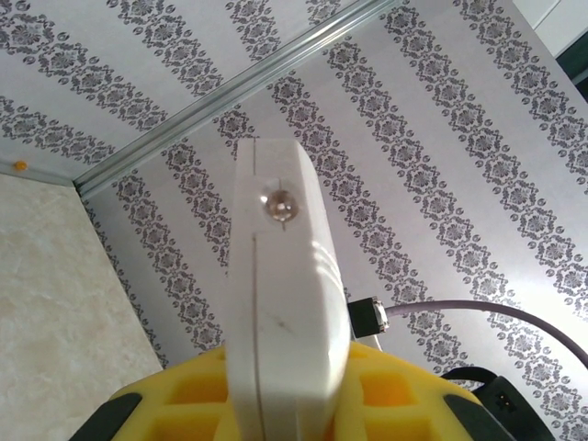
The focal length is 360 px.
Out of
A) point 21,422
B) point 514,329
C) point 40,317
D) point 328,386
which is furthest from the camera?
point 514,329

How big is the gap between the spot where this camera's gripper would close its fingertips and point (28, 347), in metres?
0.500

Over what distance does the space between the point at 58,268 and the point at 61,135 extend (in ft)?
0.779

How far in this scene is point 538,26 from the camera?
1.947 m

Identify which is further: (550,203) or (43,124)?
(550,203)

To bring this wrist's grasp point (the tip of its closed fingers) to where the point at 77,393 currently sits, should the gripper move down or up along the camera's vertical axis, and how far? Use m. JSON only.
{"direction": "down", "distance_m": 0.194}

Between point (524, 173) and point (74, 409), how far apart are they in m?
0.826

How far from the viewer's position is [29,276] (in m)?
0.510

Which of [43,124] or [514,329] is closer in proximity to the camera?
[43,124]

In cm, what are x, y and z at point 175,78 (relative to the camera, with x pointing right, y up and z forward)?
(-20.5, 26.3, 65.3)

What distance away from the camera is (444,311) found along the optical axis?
0.686 m

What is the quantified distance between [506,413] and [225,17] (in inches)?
24.58

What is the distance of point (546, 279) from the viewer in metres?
0.664

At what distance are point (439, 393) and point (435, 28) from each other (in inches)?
32.25

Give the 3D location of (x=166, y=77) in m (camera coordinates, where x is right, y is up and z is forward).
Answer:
(-0.215, 0.259, 0.639)

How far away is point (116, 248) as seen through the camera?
78.8 centimetres

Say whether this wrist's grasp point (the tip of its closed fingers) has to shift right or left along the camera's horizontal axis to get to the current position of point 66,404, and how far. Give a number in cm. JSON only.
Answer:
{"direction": "left", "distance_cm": 28.4}

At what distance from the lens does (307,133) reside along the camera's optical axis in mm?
741

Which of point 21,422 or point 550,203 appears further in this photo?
point 550,203

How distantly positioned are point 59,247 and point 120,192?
22.7 centimetres

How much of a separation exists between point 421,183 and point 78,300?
641mm

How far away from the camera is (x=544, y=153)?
2.210ft

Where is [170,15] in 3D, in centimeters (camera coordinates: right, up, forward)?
(-17.1, 30.4, 52.2)

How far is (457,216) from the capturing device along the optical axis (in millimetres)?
691

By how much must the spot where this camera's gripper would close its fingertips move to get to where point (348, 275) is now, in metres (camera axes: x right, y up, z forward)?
(0.119, -0.067, 0.621)

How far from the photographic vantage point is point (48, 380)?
1.480ft

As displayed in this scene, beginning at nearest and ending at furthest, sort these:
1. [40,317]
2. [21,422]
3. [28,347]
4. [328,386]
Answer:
[328,386]
[21,422]
[28,347]
[40,317]
